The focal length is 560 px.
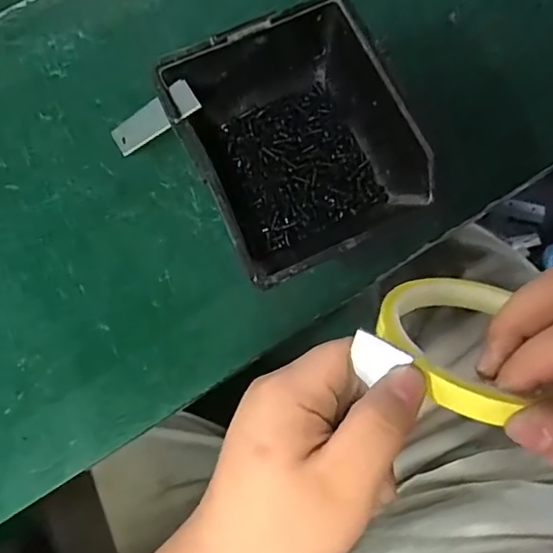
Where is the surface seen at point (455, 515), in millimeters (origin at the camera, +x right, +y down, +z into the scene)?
(115, 153, 351)

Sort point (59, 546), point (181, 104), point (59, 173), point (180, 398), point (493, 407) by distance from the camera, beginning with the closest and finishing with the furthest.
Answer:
1. point (493, 407)
2. point (181, 104)
3. point (180, 398)
4. point (59, 173)
5. point (59, 546)

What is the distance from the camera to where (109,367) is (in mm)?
320

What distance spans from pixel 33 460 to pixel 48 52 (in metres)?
0.26

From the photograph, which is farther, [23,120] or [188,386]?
[23,120]

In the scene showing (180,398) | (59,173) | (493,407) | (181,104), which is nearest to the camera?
(493,407)

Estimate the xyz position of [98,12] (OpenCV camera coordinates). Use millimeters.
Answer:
(-120, -176, 384)

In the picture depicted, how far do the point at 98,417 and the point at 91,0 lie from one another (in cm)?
27.7

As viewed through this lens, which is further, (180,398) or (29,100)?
(29,100)

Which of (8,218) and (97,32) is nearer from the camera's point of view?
(8,218)

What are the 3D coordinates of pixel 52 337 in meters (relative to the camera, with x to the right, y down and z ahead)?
(-0.131, 0.036, 0.321)

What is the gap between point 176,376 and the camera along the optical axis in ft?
1.06

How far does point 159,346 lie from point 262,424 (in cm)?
12.6

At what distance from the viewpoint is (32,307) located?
32.6 cm

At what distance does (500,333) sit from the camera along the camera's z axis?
222mm

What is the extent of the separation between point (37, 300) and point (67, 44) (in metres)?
0.17

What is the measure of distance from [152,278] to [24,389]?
0.320 ft

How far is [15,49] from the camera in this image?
0.38m

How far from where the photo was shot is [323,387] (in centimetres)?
22.6

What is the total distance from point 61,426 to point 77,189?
0.15m

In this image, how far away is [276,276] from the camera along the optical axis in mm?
296

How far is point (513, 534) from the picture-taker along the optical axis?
1.063ft

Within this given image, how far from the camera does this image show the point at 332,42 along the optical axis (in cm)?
34.3
